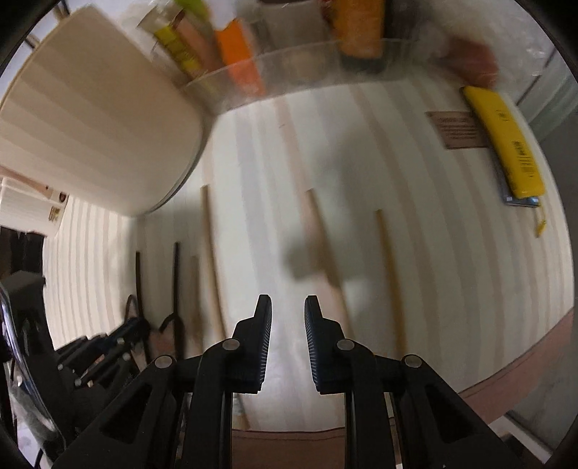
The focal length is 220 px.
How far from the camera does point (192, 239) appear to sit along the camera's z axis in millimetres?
179

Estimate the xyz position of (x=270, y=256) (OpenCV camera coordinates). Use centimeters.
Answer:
(-1.5, 0.9, 16.5)

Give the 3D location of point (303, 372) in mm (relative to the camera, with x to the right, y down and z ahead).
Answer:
(10, 96, 148)

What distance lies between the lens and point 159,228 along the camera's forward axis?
0.615ft

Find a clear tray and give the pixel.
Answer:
[289,61]

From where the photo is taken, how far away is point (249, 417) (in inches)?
5.83

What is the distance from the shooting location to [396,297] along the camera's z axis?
0.145 m

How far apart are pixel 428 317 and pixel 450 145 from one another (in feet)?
0.504

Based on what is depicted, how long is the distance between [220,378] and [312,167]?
157 mm

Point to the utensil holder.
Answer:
(98,137)

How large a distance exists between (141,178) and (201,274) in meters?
0.099

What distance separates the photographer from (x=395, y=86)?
17.0cm

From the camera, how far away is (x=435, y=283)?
14.1cm

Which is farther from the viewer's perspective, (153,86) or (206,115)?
(206,115)

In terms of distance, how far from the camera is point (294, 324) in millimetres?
155

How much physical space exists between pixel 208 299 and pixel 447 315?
191 mm

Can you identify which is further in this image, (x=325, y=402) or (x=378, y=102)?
(x=378, y=102)

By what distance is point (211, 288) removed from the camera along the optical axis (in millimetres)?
169

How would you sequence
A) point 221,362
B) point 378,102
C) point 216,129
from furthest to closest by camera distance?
point 216,129
point 378,102
point 221,362
